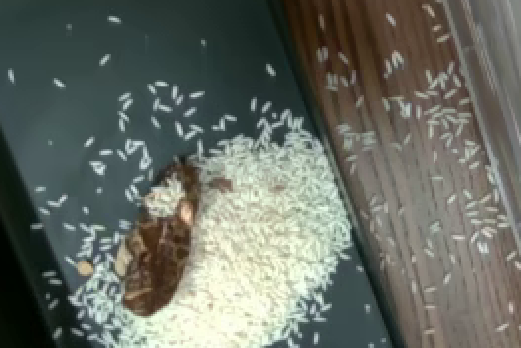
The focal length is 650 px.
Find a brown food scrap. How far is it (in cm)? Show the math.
Position in the image: (158, 243)
Opposite edges: (129, 307), (197, 172)
Apparent size = sqrt((197 - 129)^2 + (307 - 172)^2) = 151 px
Actual size: about 6.8 cm
Distance = focal length * actual size / apparent size = 650 * 6.8 / 151 = 29.3 cm
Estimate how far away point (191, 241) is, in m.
0.310
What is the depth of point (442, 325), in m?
0.312
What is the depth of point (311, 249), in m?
0.309
